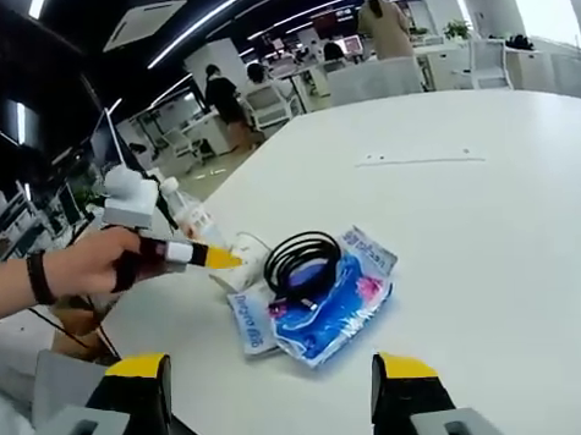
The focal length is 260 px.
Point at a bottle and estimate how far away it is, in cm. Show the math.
Position in the image: (193, 219)
Endpoints: (177, 224), (204, 207)
Span in the image = sqrt((204 - 177)^2 + (224 - 207)^2) = 32 px
Physical span: about 5.6 cm
Distance = focal length * physical span / span in the image = 260 * 5.6 / 32 = 45.5 cm
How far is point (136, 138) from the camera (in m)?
4.619
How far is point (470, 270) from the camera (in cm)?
23.2
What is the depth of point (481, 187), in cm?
30.6
